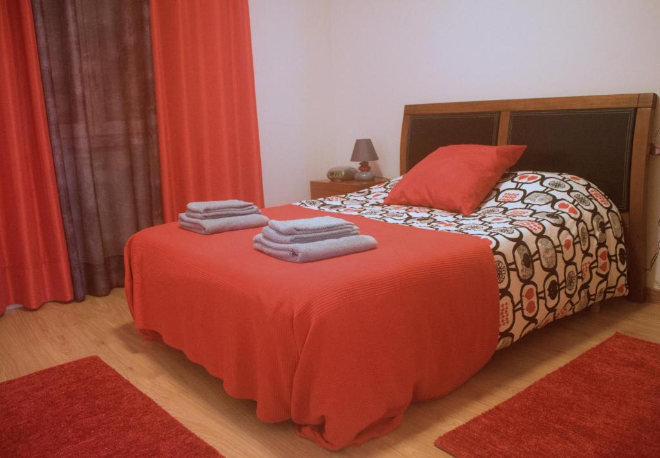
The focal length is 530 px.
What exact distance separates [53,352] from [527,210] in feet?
7.75

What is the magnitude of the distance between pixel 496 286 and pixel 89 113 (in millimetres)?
2537

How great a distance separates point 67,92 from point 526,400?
2.87 meters

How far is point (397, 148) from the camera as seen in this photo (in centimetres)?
404

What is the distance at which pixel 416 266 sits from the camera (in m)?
1.81

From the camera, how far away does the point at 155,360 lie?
2.35 meters

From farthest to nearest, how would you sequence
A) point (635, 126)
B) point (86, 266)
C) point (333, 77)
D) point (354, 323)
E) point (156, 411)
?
point (333, 77)
point (86, 266)
point (635, 126)
point (156, 411)
point (354, 323)

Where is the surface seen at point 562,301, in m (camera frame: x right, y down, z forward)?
(1.05, 0.33, 2.37)

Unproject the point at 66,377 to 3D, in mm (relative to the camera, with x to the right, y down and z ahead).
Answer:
(-1095, 618, 2189)

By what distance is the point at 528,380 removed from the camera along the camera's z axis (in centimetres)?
208

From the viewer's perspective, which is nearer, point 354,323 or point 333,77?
point 354,323

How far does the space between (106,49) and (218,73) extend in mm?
761

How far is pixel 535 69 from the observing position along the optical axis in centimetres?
314

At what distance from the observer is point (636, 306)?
285 centimetres

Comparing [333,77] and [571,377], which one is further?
[333,77]

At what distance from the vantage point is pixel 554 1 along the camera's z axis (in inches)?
118

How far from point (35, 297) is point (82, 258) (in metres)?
0.34

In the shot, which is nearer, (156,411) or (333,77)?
(156,411)

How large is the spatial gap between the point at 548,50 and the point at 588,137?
0.60 metres

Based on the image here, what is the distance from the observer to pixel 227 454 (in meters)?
1.67

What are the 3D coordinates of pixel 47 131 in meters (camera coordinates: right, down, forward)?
(-1.58, -0.54, 2.94)

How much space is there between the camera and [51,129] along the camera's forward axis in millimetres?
2943

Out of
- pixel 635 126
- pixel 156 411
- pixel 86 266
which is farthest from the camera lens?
pixel 86 266
